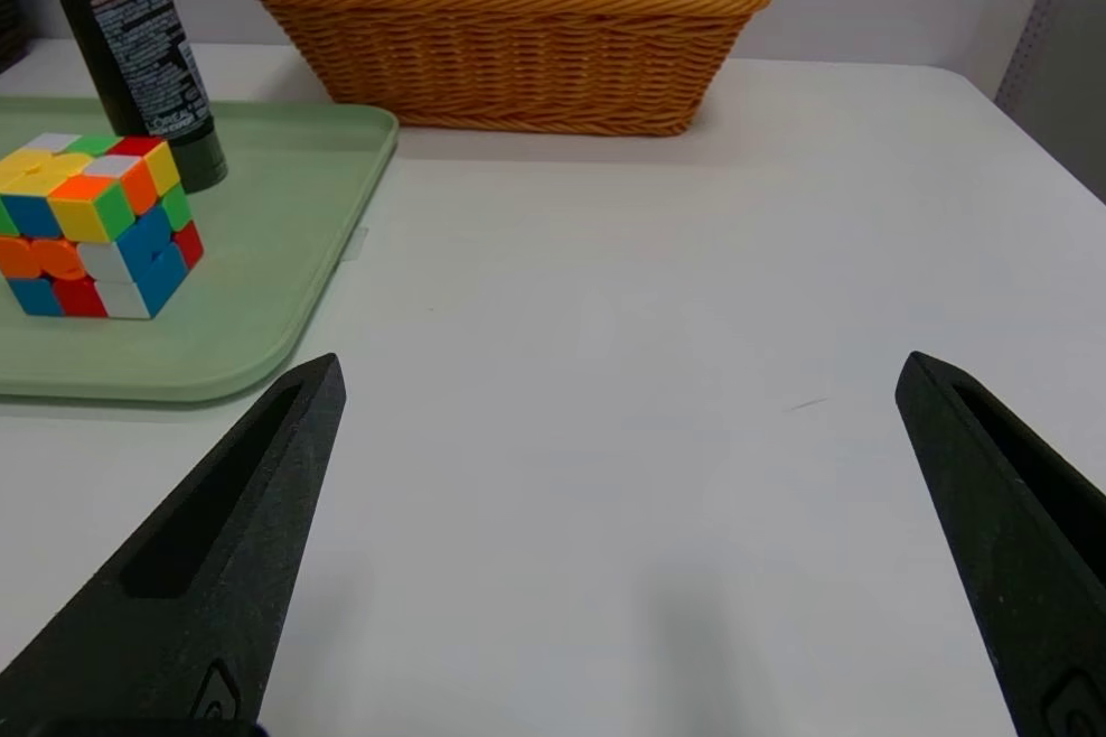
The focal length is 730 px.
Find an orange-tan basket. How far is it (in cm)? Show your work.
Location: (515, 61)
Opposite edges: (310, 68), (720, 68)
Size in the image = 720 - 310 = 410 px
Physical size ≈ 23.8 cm
Depth = focal length * physical size / size in the image = 730 * 23.8 / 410 = 42.4 cm
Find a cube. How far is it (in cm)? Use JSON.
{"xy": [81, 224], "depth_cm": 26.6}
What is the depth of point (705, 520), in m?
0.227
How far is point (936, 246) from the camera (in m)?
0.351
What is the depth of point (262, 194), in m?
0.374
